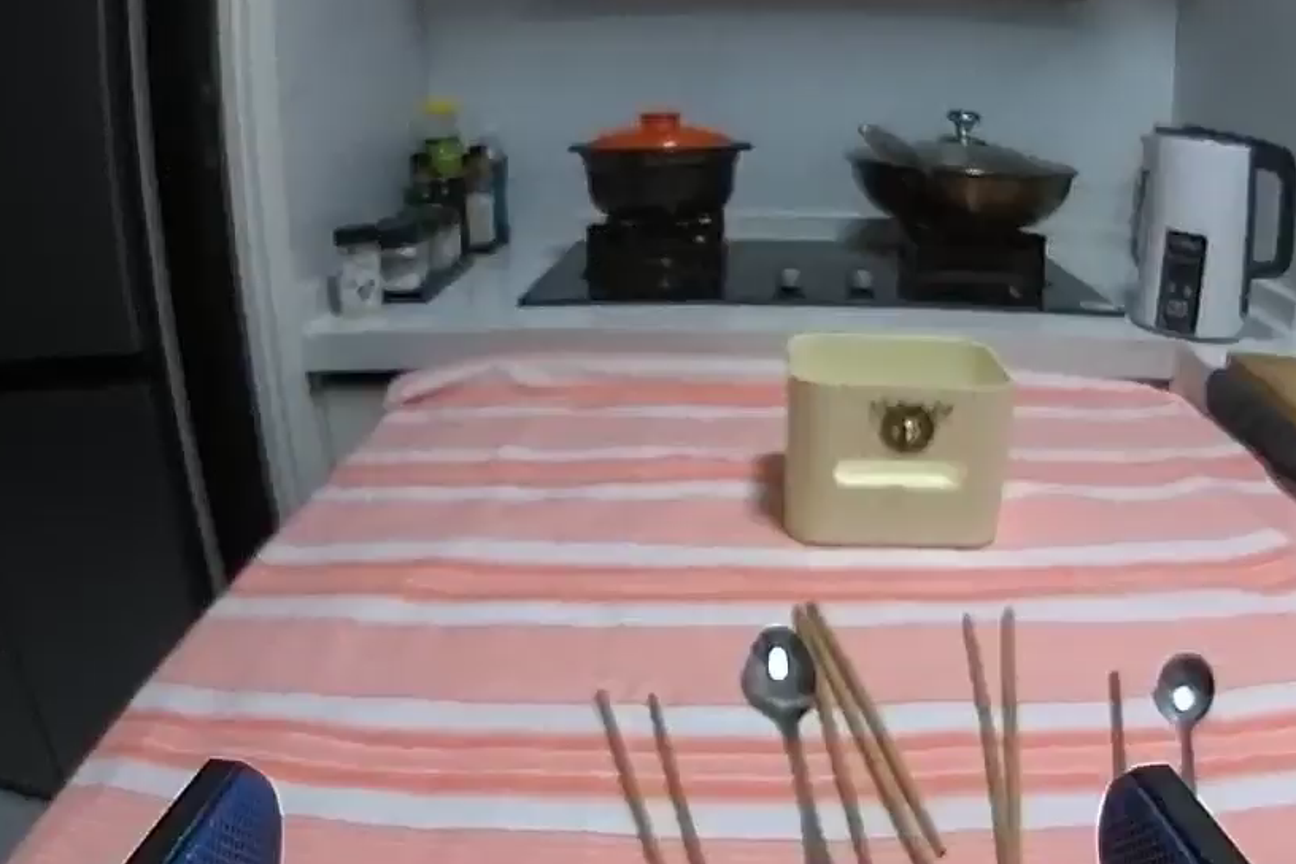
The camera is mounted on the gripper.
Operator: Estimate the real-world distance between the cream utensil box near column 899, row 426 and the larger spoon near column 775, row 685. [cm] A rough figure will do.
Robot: Close to 23 cm.
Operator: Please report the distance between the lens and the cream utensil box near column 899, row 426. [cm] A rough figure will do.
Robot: Roughly 67 cm.
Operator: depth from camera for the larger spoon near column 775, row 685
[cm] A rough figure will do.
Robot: I'd say 54 cm.
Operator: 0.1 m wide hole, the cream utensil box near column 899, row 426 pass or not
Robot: No.
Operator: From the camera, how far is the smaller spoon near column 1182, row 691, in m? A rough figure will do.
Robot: Looks like 0.51 m.
